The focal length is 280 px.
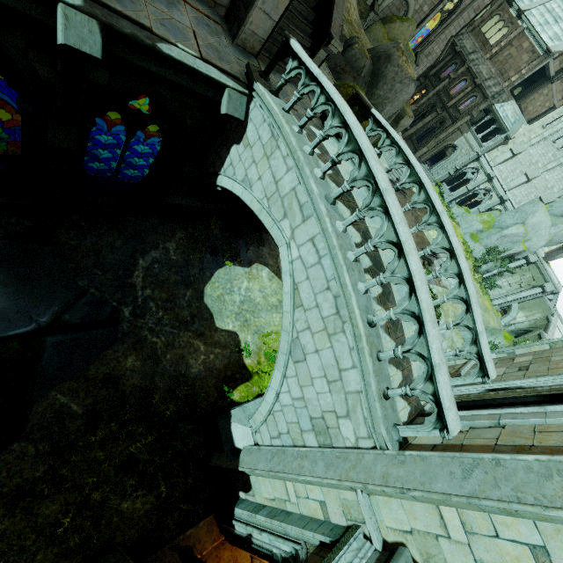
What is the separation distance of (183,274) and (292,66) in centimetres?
757

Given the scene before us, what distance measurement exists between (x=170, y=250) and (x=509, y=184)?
39303 millimetres

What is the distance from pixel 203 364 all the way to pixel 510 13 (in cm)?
4702

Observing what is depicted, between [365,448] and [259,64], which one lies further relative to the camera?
[259,64]

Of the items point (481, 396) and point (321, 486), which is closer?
point (321, 486)

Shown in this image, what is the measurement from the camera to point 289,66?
6.62 metres

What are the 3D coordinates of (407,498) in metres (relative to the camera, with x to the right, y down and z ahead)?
(2.04, 3.50, 4.54)

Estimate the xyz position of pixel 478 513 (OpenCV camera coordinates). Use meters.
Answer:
(2.74, 3.23, 3.93)

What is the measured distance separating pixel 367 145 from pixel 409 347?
3772mm

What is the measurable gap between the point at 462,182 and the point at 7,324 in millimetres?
50026

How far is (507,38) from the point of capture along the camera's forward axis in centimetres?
3073

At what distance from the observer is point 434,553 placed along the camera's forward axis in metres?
4.38

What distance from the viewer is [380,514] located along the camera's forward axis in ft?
16.4

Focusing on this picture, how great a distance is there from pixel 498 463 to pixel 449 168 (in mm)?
42225

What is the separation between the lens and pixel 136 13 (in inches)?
217

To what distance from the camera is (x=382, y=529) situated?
4.99 m

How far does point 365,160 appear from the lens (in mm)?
5352

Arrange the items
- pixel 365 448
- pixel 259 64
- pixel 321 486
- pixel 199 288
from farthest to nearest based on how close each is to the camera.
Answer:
pixel 199 288, pixel 259 64, pixel 321 486, pixel 365 448

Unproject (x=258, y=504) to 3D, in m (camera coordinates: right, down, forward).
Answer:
(-0.62, 5.95, 7.52)

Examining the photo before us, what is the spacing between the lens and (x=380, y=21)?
22734 millimetres

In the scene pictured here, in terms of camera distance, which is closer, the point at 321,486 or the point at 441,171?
the point at 321,486

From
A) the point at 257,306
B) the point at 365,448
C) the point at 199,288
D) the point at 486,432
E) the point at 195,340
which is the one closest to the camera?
the point at 486,432

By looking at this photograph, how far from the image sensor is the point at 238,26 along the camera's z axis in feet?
24.4
